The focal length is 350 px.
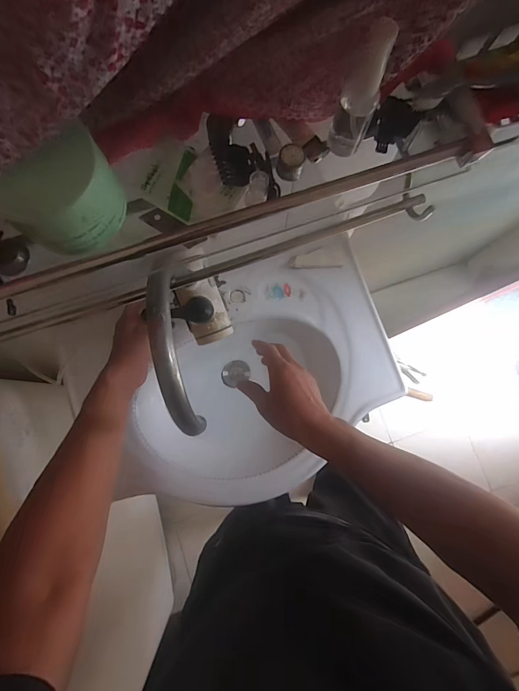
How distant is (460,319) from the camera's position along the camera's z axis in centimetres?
150.1

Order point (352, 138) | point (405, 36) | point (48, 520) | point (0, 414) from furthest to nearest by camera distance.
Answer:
1. point (0, 414)
2. point (48, 520)
3. point (352, 138)
4. point (405, 36)

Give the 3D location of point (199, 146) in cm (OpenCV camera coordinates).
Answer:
(-5.2, -17.3, 30.5)

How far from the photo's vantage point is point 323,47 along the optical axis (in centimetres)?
26.4

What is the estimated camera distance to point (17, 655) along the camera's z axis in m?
0.257

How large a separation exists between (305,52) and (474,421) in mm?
1497

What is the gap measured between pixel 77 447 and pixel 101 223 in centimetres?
25.0

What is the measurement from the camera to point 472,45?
33.8cm

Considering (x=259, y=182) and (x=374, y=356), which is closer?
(x=259, y=182)

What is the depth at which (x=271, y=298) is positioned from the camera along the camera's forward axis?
2.244ft

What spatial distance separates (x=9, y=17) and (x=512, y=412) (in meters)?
1.677

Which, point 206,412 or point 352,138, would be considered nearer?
point 352,138

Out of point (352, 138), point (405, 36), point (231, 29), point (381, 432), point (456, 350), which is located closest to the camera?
point (231, 29)

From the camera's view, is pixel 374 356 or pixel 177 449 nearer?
pixel 374 356

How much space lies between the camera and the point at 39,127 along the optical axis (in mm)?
209

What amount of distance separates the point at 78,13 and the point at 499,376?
5.626 feet

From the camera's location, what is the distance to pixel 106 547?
71.8 cm

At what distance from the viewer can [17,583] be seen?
0.296 meters

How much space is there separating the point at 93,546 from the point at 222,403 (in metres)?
0.437

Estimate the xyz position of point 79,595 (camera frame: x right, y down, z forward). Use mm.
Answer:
(-159, 222, 311)

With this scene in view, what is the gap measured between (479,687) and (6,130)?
0.456 meters

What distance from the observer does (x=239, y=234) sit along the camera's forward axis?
2.232 feet

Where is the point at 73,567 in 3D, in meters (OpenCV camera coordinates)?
(-0.169, 0.203, 0.320)
